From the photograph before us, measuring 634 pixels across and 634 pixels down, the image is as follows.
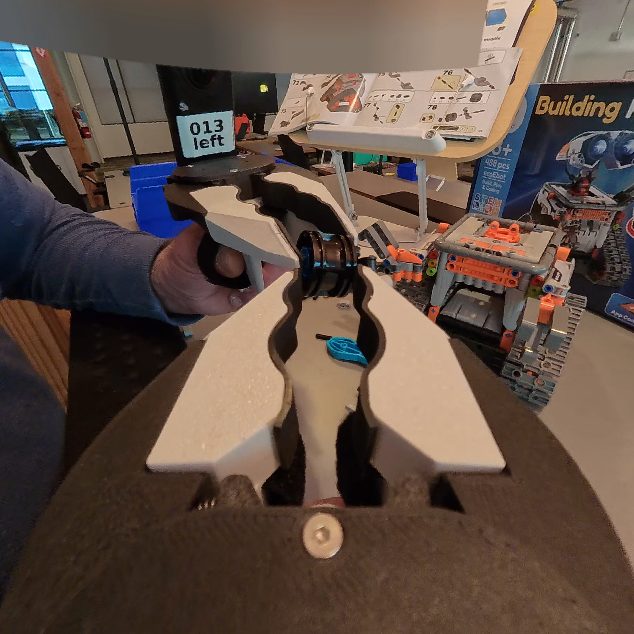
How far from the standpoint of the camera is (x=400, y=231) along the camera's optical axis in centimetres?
60.0

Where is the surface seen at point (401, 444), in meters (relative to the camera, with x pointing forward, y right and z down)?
(0.067, 0.017, 0.025)

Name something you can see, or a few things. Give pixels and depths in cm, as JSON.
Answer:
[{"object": "orange-and-grey tracked robot model", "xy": [499, 262], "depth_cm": 25.1}, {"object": "table", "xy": [620, 401], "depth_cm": 27.8}]

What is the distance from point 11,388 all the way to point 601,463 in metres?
0.394

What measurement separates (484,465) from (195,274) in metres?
0.235

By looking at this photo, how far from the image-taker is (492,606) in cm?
4.4

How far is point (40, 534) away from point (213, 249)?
16.6 centimetres

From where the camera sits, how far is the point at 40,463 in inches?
8.46

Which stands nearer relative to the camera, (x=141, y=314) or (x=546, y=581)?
(x=546, y=581)

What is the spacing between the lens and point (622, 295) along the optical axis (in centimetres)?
34.7

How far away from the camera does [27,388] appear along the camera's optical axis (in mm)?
233

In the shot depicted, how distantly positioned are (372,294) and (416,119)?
16.14 inches

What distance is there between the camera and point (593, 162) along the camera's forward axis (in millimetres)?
340

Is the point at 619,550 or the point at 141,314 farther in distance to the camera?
the point at 141,314

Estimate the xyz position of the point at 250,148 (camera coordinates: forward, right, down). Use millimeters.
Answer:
(4794, -954, -2475)

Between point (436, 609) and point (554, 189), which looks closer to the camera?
point (436, 609)

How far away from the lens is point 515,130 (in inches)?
15.96

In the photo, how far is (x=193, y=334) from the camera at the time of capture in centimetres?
37.7
